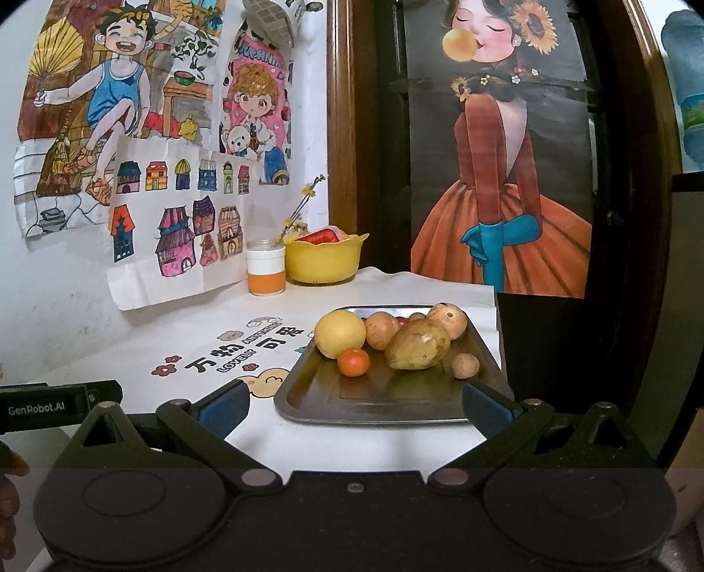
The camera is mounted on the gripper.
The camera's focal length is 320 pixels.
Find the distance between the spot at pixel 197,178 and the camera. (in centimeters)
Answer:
48.7cm
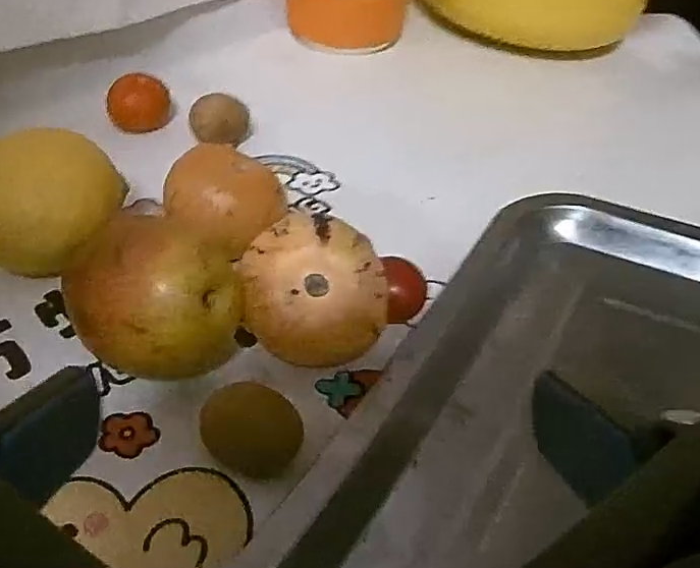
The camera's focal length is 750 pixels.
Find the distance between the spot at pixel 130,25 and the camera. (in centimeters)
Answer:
41.0cm
